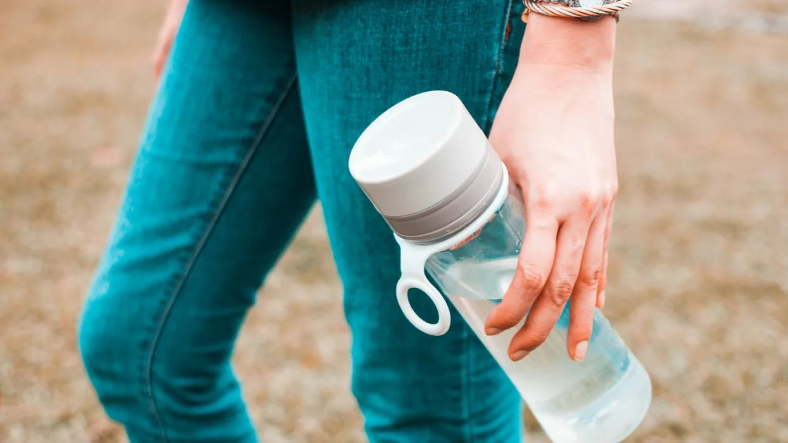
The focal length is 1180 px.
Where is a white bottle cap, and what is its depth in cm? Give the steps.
Position in the image: (426, 166)
Endpoints: (387, 111), (467, 222)
Apparent span = sqrt((467 - 387)^2 + (222 - 111)^2) = 137 px
Real span: about 7.0 cm
Distance from the camera = focal length * real span / apparent span = 1180 * 7.0 / 137 = 60.3 cm
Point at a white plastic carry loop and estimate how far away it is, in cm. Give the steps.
Position in the image: (420, 257)
Endpoints: (405, 315), (503, 166)
Apparent span = sqrt((503 - 405)^2 + (315 - 166)^2) = 178 px
Real span: about 9.5 cm
Distance from the camera = focal length * real span / apparent span = 1180 * 9.5 / 178 = 63.0 cm
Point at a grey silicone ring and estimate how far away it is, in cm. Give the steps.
Position in the image: (453, 205)
Endpoints: (404, 238), (502, 171)
Apparent span = sqrt((502 - 404)^2 + (238 - 171)^2) = 119 px
Real span: about 6.1 cm
Distance from the camera = focal length * real span / apparent span = 1180 * 6.1 / 119 = 60.5 cm
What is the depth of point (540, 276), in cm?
59.6
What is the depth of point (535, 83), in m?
0.61
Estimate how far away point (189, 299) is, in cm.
78.0
